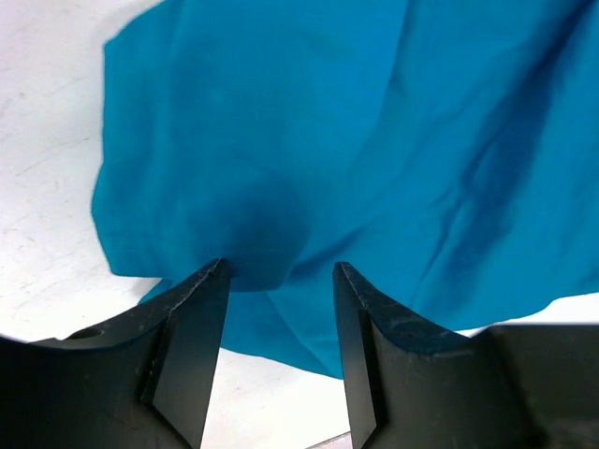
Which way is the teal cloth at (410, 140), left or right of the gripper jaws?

Going by the photo, right.

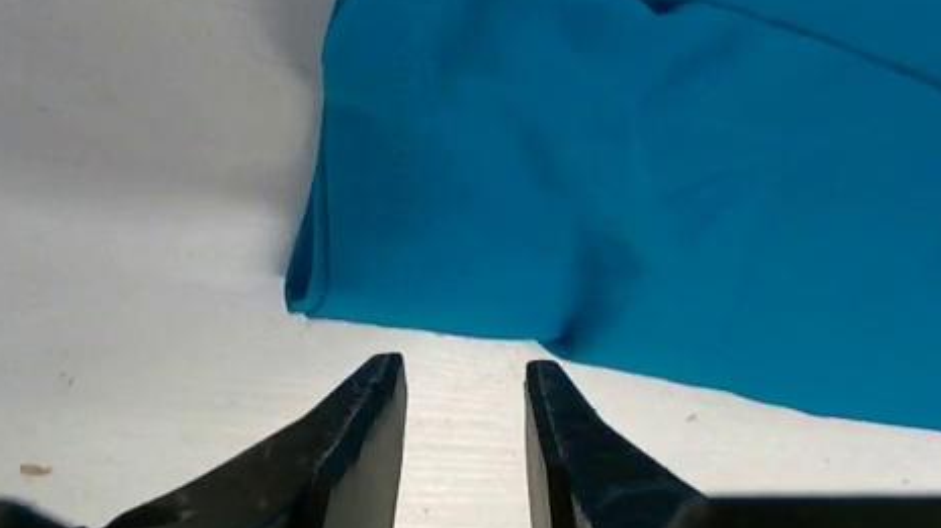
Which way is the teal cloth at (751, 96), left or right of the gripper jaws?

Going by the photo, right.

